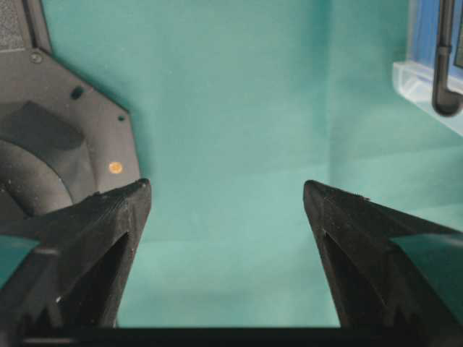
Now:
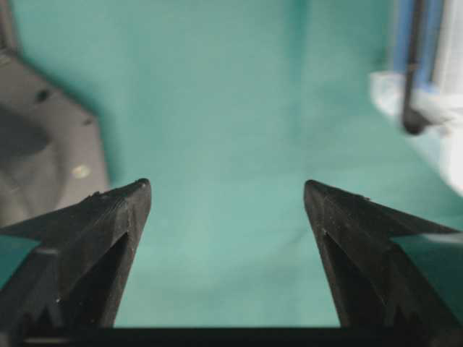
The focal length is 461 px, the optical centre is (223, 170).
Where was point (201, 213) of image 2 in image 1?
[228, 208]
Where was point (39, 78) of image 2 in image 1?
[73, 76]
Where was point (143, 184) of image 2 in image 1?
on the gripper
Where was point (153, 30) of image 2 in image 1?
[183, 26]
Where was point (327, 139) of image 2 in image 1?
[350, 129]
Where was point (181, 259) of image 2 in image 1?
[209, 254]
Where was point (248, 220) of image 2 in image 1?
[274, 212]
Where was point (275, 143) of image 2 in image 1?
[301, 135]
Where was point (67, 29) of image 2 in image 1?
[99, 28]
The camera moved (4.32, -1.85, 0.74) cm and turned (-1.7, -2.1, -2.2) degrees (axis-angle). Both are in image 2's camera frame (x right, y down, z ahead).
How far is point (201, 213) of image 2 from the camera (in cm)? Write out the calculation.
Same point in image 1: (228, 208)
Lens distortion: small
Corrected for the turn = (228, 208) rotated by (1.7, 2.1, 2.2) degrees = (244, 195)
Shift in x = 244 - 201 = 43 px
Pixels from centre = 244 - 223 = 21 px
Depth = (focal length * move right - pixels from centre * move ahead) / shift = (461 * 4.32 - 21 * 0.74) / 43 = (1991.52 - 15.54) / 43 = 1975.98 / 43 = 46.0 cm
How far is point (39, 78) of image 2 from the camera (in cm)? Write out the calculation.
Same point in image 1: (73, 76)
Lens distortion: small
Corrected for the turn = (73, 76) rotated by (1.7, 2.1, 2.2) degrees = (94, 57)
Shift in x = 94 - 39 = 55 px
Pixels from centre = 94 - 223 = -129 px
Depth = (focal length * move right - pixels from centre * move ahead) / shift = (461 * 4.32 - (-129) * 0.74) / 55 = (1991.52 - (-95.46)) / 55 = 2086.98 / 55 = 37.9 cm
